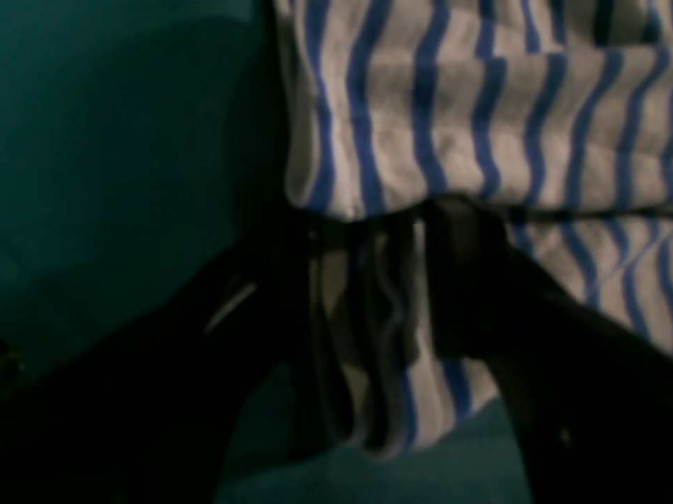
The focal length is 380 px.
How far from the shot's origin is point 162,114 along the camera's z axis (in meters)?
0.11

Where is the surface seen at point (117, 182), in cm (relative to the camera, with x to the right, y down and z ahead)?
(-5.6, -1.8, 10.6)

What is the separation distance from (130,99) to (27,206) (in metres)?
0.04

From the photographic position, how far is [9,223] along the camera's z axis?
0.10 meters

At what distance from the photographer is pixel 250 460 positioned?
0.11 meters

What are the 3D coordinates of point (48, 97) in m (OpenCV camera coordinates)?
(-0.071, -0.039, 0.103)

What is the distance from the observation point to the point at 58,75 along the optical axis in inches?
4.08

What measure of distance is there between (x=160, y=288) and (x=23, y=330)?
33 millimetres

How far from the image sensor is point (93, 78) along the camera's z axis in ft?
0.34

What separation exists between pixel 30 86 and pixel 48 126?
0.034ft

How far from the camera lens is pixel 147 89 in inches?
4.19

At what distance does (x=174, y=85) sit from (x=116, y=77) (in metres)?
0.01

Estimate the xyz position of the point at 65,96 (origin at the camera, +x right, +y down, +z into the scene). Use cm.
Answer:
(-6.7, -3.9, 10.4)

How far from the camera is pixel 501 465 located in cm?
12.4

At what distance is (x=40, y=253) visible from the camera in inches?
4.09

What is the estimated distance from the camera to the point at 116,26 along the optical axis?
105 mm

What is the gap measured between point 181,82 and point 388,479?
0.13m

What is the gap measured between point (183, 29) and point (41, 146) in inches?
1.84
